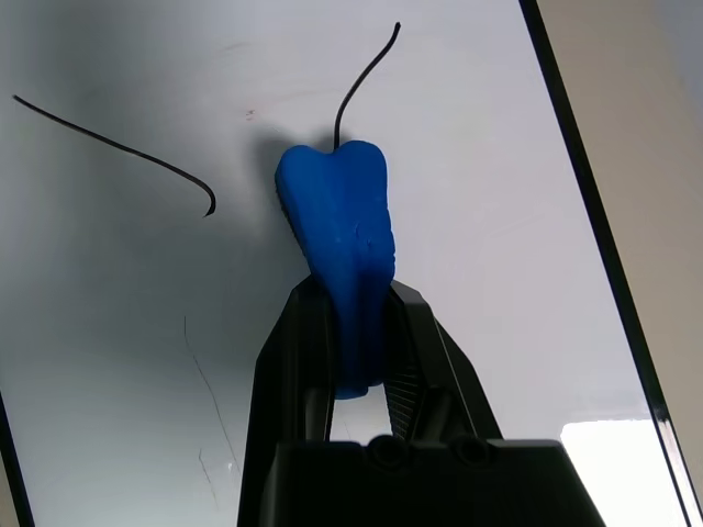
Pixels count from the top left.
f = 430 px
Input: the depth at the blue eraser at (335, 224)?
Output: About 12.0 cm.
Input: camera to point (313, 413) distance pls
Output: About 8.1 cm.
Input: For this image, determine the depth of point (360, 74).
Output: About 17.2 cm.
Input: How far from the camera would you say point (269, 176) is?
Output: About 16.9 cm.
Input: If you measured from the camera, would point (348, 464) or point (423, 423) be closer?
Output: Point (348, 464).
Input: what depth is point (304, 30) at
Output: About 17.0 cm.
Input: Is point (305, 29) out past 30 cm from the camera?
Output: No.
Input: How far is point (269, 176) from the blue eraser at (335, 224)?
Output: About 6.1 cm.
